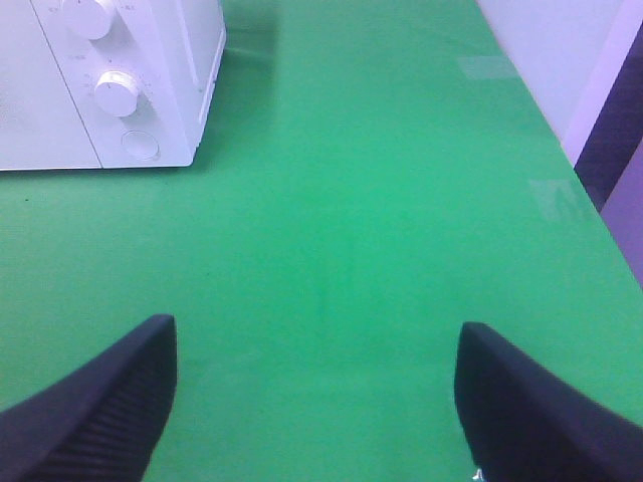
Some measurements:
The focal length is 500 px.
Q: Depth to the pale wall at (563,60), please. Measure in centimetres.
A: 53.3 centimetres.
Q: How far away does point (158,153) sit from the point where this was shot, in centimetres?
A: 49.8 centimetres.
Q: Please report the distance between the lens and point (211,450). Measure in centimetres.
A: 34.1 centimetres.
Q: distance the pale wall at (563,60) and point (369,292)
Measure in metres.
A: 0.332 metres.
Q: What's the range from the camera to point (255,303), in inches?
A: 16.4 inches.
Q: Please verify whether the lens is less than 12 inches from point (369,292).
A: Nope.
